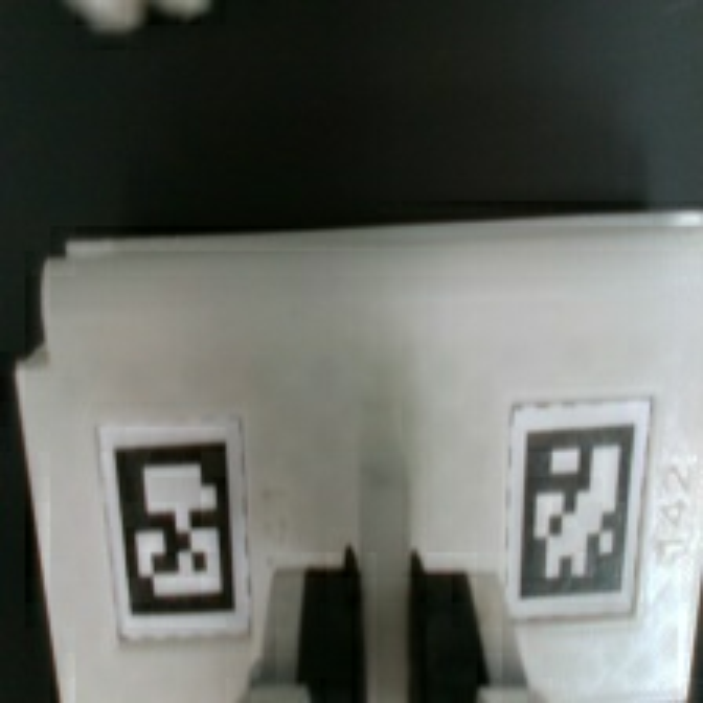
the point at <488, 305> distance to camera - 4.3 inches
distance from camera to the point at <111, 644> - 4.9 inches
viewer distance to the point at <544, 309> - 4.3 inches
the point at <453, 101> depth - 4.4 inches
